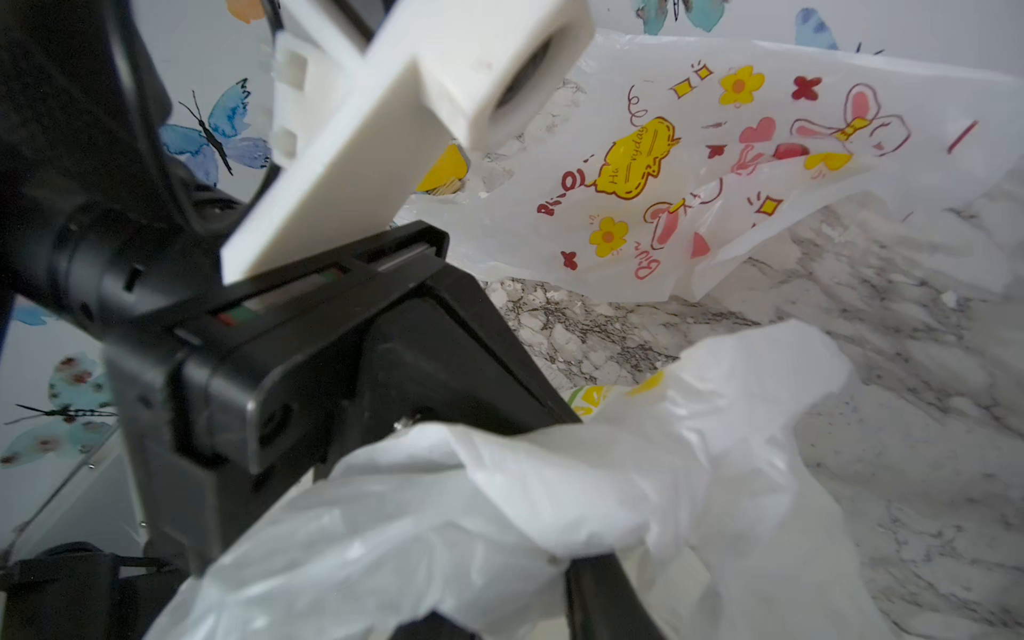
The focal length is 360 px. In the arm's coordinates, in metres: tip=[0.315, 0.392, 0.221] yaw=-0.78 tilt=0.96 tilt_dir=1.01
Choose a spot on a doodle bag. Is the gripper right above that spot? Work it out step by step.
Doodle bag: pixel (705, 138)
Where the gripper would land: (596, 516)
Offset right in the picture ≈ 0.120 m
Offset up in the picture ≈ 0.261 m
Picture right, in the arm's axes = (cos(yaw), sin(yaw)) = (cos(-0.78), sin(-0.78)) = (0.711, -0.703)
Picture up, in the arm's axes = (-sin(yaw), cos(yaw)) = (0.703, 0.711)
Move = offset right * picture right + offset up * picture up = 0.120 * (0.711, -0.703) + 0.261 * (0.703, 0.711) = (0.269, 0.101) m
Target = tip + move = (0.315, 0.392) + (0.269, 0.101) = (0.584, 0.493) m
Distance to move = sqrt(0.269^2 + 0.101^2) = 0.287 m
Lined up (within 0.02 m)? 0.287 >= 0.02, so no
